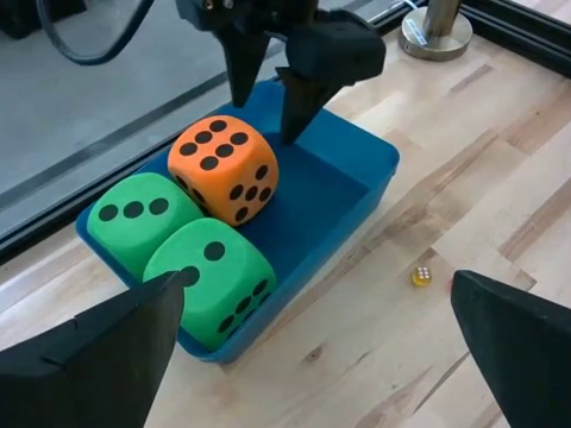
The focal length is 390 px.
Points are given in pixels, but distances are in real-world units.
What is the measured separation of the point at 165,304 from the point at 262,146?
0.275m

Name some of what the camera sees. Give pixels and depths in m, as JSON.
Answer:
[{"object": "blue tray", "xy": [371, 161], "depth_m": 0.392}]

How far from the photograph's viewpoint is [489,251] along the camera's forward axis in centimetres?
37.0

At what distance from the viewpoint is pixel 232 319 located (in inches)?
11.40

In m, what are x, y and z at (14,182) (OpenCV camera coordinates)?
(-1.148, -0.134, 1.619)

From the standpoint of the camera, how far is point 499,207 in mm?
397

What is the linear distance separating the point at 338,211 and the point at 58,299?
0.958 feet

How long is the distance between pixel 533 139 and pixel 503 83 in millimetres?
100

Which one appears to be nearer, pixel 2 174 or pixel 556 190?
pixel 556 190

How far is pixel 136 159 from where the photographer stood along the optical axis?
1.459 ft

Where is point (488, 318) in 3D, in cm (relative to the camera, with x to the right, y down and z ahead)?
(4.8, 2.5, 9.0)

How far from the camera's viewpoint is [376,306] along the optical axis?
13.69 inches

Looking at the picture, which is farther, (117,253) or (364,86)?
(364,86)

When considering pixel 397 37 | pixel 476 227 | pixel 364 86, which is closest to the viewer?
pixel 476 227

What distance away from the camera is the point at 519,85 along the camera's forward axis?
0.496m

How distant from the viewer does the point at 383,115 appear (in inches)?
18.93

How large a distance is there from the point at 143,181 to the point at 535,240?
1.232 feet

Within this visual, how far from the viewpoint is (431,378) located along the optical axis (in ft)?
1.021
